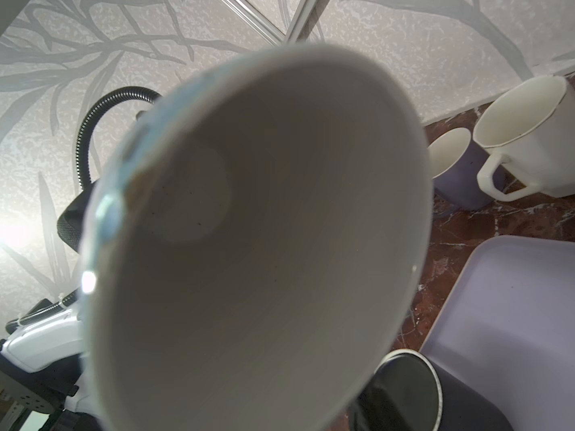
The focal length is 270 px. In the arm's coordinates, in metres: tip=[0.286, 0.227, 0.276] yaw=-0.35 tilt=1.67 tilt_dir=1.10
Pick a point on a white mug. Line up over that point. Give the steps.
White mug: at (545, 135)
Spot straight below the gripper: below the image
Error right in the image: about 0.204 m
Error up in the image: about 0.190 m
Image right, in the arm's axes = (cos(yaw), sin(yaw)) = (cos(-0.35), sin(-0.35)) = (0.939, -0.343)
Image up, in the arm's axes = (-sin(yaw), cos(yaw)) = (0.343, 0.939)
Move = error right * image right + error up * image up = 0.204 * (0.939, -0.343) + 0.190 * (0.343, 0.939) = (0.257, 0.108) m
Target = tip + move = (0.286, 0.227) + (0.257, 0.108) = (0.543, 0.335) m
Distance to move = sqrt(0.257^2 + 0.108^2) = 0.279 m
Lined up already (within 0.02 m)? 0.279 >= 0.02, so no
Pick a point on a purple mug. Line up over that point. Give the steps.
Purple mug: at (452, 168)
Spot straight below the gripper: below the image
Error right in the image: about 0.158 m
Error up in the image: about 0.293 m
Image right, in the arm's axes = (cos(yaw), sin(yaw)) = (cos(-0.35), sin(-0.35)) = (0.939, -0.343)
Image up, in the arm's axes = (-sin(yaw), cos(yaw)) = (0.343, 0.939)
Move = error right * image right + error up * image up = 0.158 * (0.939, -0.343) + 0.293 * (0.343, 0.939) = (0.249, 0.221) m
Target = tip + move = (0.286, 0.227) + (0.249, 0.221) = (0.535, 0.448) m
Distance to move = sqrt(0.249^2 + 0.221^2) = 0.333 m
Lined up already (within 0.02 m)? 0.333 >= 0.02, so no
